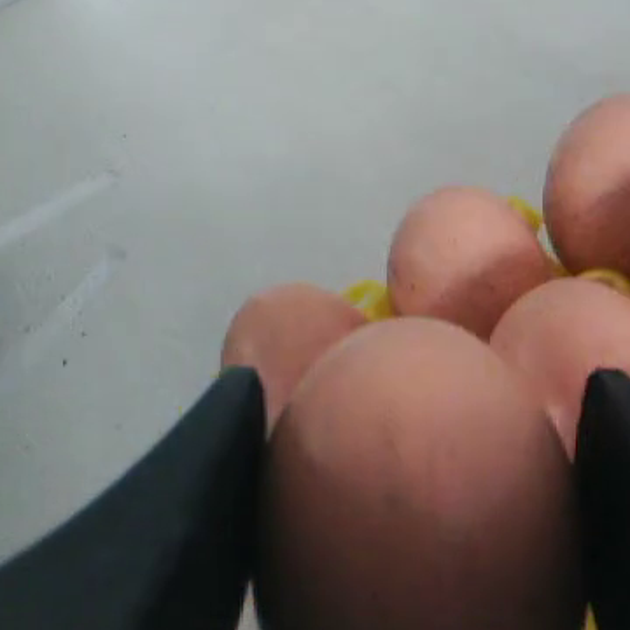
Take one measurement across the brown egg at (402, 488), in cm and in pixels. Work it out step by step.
Physical span: about 3.7 cm
Edge pixels: (263, 488), (573, 488)
Apparent span = 573 - 263 = 310 px
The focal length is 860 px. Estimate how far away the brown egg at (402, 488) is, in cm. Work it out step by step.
Distance = focal length * physical span / apparent span = 860 * 3.7 / 310 = 10.3 cm
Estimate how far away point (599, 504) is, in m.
0.109
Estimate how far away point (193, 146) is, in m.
0.447
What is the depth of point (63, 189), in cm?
45.3
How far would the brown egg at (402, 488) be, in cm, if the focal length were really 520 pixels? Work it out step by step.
Distance = focal length * physical span / apparent span = 520 * 3.7 / 310 = 6.2 cm
